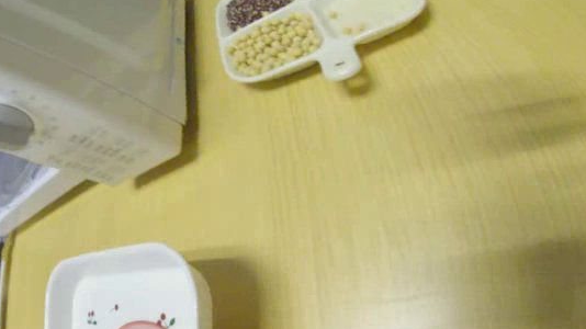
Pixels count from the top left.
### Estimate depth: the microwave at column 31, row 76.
Roughly 14.1 centimetres.

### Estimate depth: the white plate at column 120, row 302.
Roughly 17.3 centimetres.

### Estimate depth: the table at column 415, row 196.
Roughly 16.4 centimetres.

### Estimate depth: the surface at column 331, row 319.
Roughly 15.4 centimetres.

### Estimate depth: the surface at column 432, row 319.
Roughly 13.3 centimetres.

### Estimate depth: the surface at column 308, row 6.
Roughly 23.6 centimetres.

